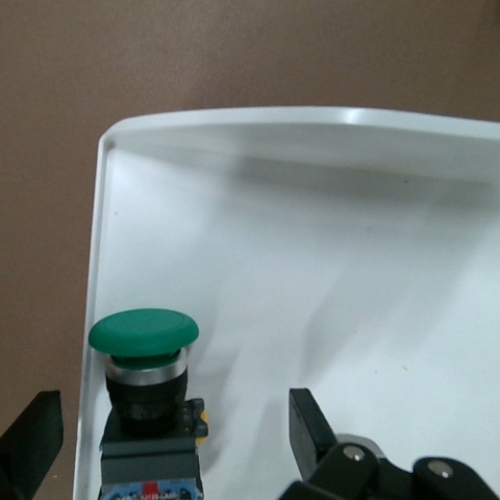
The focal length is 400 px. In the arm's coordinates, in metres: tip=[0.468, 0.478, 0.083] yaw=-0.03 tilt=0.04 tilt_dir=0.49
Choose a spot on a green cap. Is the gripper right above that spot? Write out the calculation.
Green cap: pixel (138, 332)
Going straight down, the gripper lands at: (174, 398)
Gap right in the picture ~ -0.011 m
Gap up in the picture ~ 0.036 m
Picture right, in the arm's axes = (cos(yaw), sin(yaw)) = (cos(-0.03), sin(-0.03)) = (1.000, -0.030)
Picture up, in the arm's axes = (-sin(yaw), cos(yaw)) = (0.030, 1.000)
Move = gap right * picture right + gap up * picture up = -0.011 * (1.000, -0.030) + 0.036 * (0.030, 1.000) = (-0.010, 0.036) m
New position = tip + move = (0.468, 0.478) + (-0.010, 0.036) = (0.458, 0.514) m
Distance to move = sqrt((-0.010)**2 + 0.036**2) = 0.037 m
Lined up (within 0.02 m)? 0.037 >= 0.02, so no
